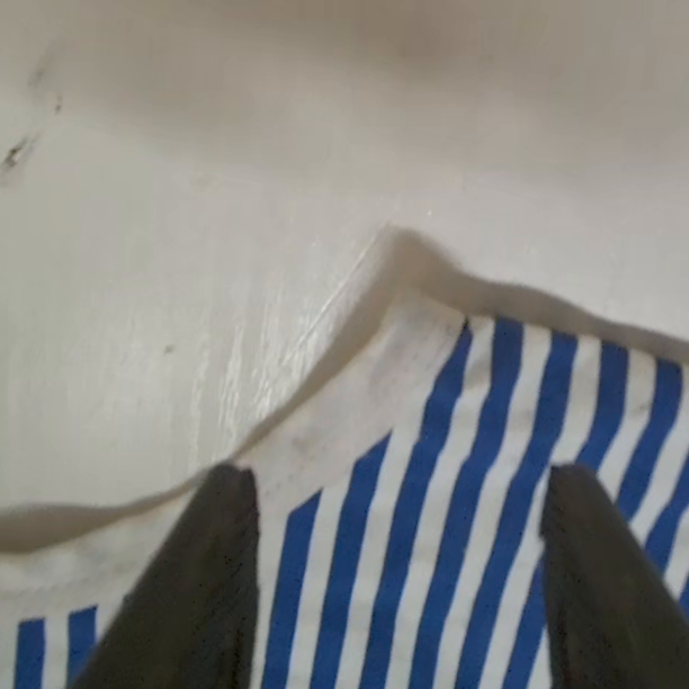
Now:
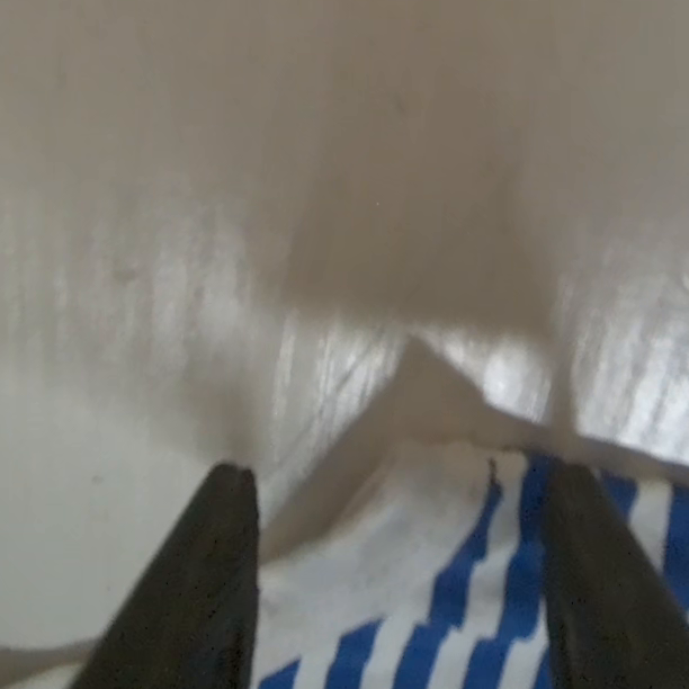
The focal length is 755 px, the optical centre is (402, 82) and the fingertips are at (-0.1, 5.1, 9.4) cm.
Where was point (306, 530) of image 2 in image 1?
[330, 371]
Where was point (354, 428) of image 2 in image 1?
[365, 296]
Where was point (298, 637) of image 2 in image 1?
[320, 469]
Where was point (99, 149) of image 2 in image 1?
[190, 85]
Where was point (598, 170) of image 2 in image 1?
[539, 98]
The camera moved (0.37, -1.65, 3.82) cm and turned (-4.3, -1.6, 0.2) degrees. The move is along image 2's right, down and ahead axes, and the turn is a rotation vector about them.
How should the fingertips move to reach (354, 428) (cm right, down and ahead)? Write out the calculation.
In image 1: (365, 296)
Lens distortion: small
With the camera's turn undone = (365, 296) rotated by (4.3, 1.6, -0.2) degrees = (387, 236)
Shift in y = 236 − 428 = -192 px
Pixels from centre = 236 − 82 = 154 px
Depth = (focal length × move down − pixels from centre × move ahead) ÷ shift = (755 × (-1.65) − 154 × 3.82) ÷ (-192) = (-1245.75 − 588.28) ÷ (-192) = -1834.03 ÷ (-192) = 9.6 cm
Right of the camera ≈ -0.6 cm
Down from the camera ≈ 4.1 cm
From the fingertips = (right, down, depth) − fingertips = (-0.6, 4.1, 9.6) − (-0.1, 5.1, 9.4) = (-0.5, -1.0, 0.2) cm
Between the fingers? maybe
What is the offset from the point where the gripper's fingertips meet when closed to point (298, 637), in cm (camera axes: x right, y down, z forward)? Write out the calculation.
In image 1: (320, 469)
Lens distortion: small
With the camera's turn undone = (320, 469) rotated by (4.3, 1.6, -0.2) degrees = (345, 399)
Shift in y = 399 − 637 = -238 px
Pixels from centre = 399 − 82 = 317 px
Depth = (focal length × move down − pixels from centre × move ahead) ÷ shift = (755 × (-1.65) − 317 × 3.82) ÷ (-238) = (-1245.75 − 1210.94) ÷ (-238) = -2456.69 ÷ (-238) = 10.3 cm
Right of the camera ≈ -1.4 cm
Down from the camera ≈ 7.1 cm
From the fingertips = (right, down, depth) − fingertips = (-1.4, 7.1, 10.3) − (-0.1, 5.1, 9.4) = (-1.3, 2.0, 0.9) cm
Between the fingers? no
